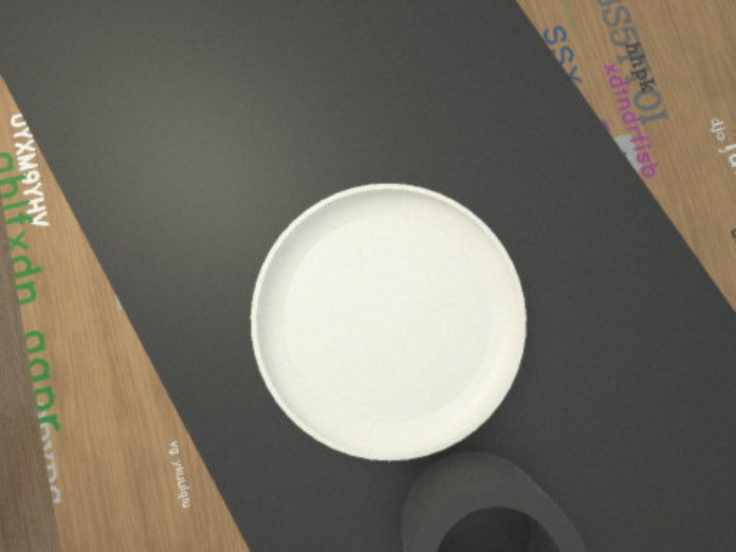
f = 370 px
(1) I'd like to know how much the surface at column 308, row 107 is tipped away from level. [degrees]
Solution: 0 deg.
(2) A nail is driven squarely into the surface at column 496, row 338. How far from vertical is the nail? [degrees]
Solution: 21 deg.
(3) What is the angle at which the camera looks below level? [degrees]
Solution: 84 deg.
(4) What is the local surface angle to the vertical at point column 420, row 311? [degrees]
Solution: 90 deg.
